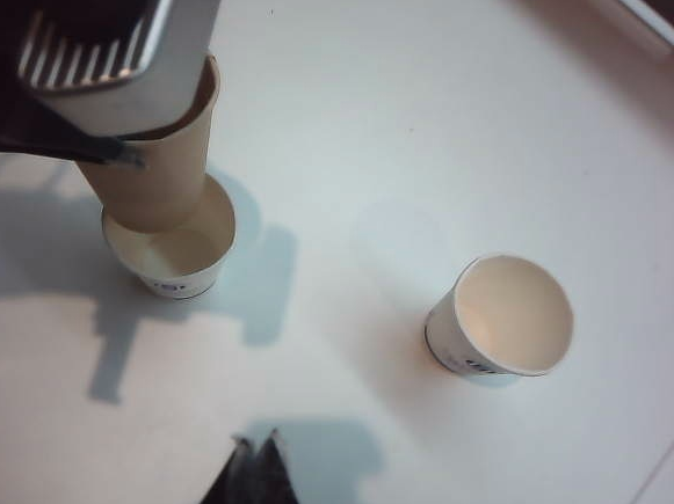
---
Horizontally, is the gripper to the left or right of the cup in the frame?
left

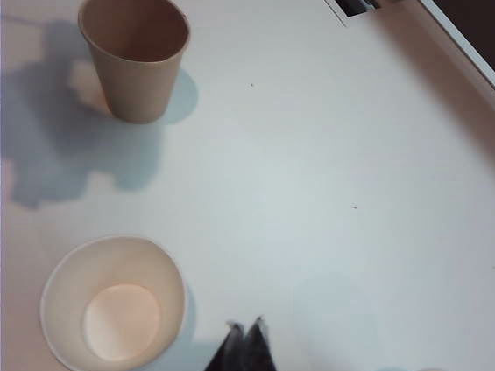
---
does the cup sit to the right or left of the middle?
left

